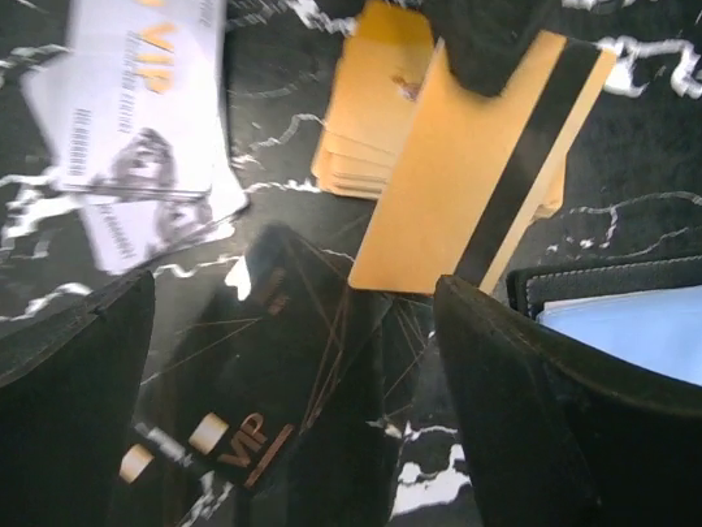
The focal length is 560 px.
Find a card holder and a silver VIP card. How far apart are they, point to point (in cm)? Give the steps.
Card holder: pixel (614, 276), depth ≈ 21.6 cm
Silver VIP card: pixel (146, 18), depth ≈ 21.0 cm
Gap across the image ≈ 20.4 cm
Depth gap = 21.6 - 21.0 = 0.6 cm
Total distance = √(gap across the image² + depth gap²) = √(20.4² + 0.6²) = 20.4 cm
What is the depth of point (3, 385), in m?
0.076
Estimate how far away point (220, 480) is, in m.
0.212
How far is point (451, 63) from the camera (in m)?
0.139
